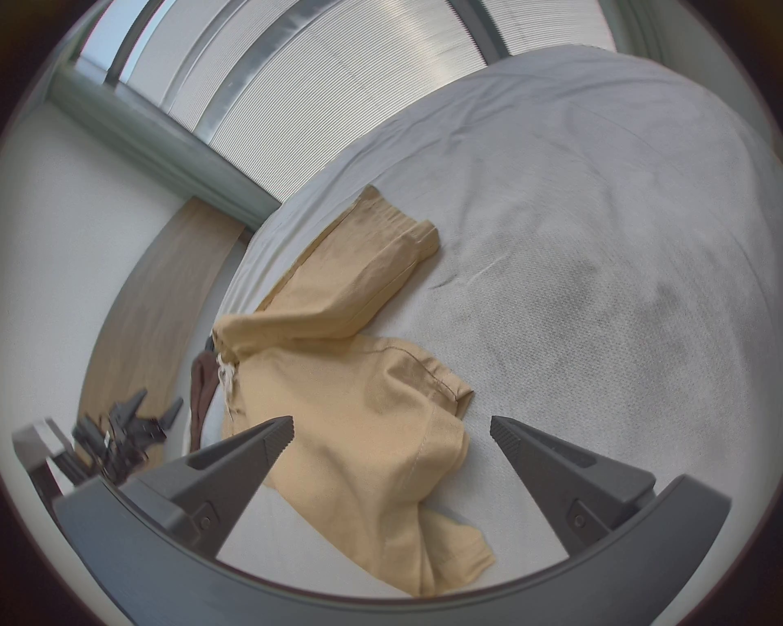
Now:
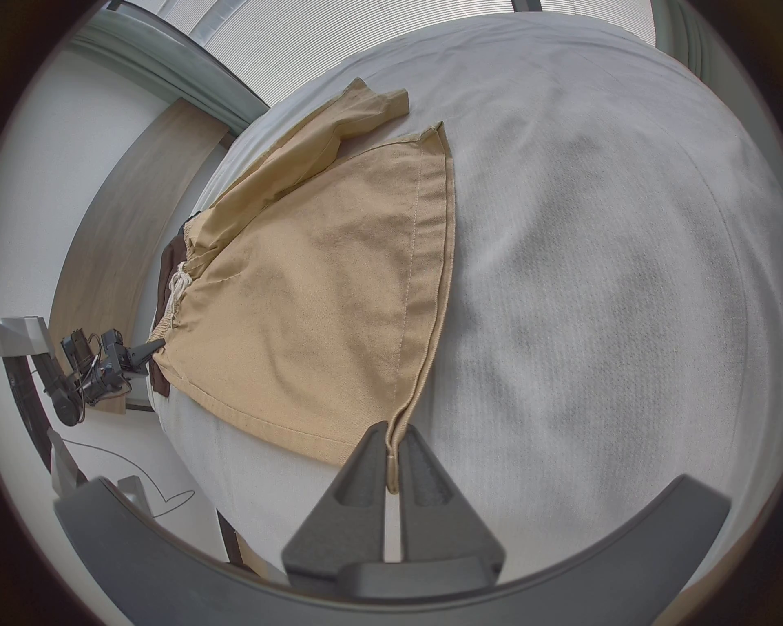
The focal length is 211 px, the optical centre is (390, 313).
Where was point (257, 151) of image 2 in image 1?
[275, 262]
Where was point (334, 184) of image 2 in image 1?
[379, 359]
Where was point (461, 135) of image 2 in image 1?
[522, 293]
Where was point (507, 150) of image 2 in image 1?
[583, 320]
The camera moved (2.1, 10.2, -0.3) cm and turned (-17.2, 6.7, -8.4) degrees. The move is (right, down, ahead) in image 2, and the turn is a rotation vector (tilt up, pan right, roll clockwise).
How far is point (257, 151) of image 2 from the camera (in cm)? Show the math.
Match in image 1: (275, 262)
Lens distortion: too large to triangulate
Estimated depth ≈ 41.3 cm
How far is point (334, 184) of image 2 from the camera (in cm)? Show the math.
Match in image 1: (379, 359)
Lens distortion: too large to triangulate
Estimated depth ≈ 17.4 cm
